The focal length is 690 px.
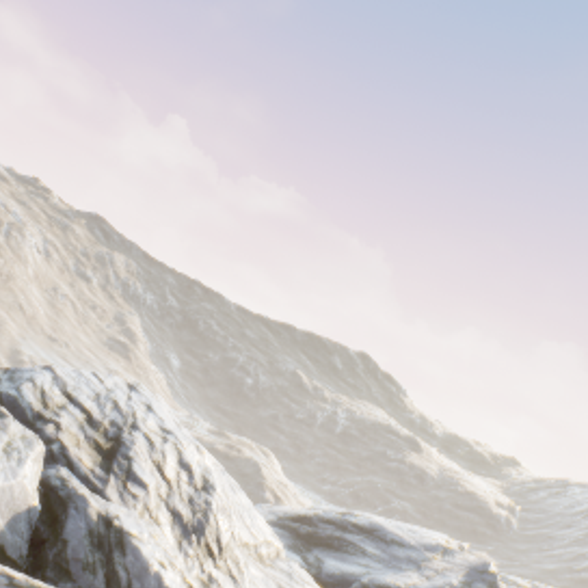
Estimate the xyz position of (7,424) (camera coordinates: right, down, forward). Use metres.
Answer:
(-8.15, 3.65, 19.22)

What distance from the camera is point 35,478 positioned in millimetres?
19190

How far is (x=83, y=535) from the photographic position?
60.5 ft

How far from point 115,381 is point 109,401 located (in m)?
2.88

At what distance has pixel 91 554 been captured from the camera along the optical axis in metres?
18.2

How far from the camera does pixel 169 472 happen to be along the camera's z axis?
26.4 metres

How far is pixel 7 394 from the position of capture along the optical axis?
22.4 m

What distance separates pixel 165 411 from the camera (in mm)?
32338

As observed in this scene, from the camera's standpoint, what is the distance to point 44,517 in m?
18.9

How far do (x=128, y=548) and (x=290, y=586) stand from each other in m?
11.7

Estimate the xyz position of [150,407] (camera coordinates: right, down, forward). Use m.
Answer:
(-6.45, 4.92, 30.38)

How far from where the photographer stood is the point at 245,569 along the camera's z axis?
26045mm

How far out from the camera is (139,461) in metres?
24.8

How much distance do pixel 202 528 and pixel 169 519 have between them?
1340 millimetres

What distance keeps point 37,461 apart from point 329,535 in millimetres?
22851

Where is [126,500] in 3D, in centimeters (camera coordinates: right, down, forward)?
(-558, 669, 2275)

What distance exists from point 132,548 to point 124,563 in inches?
18.4
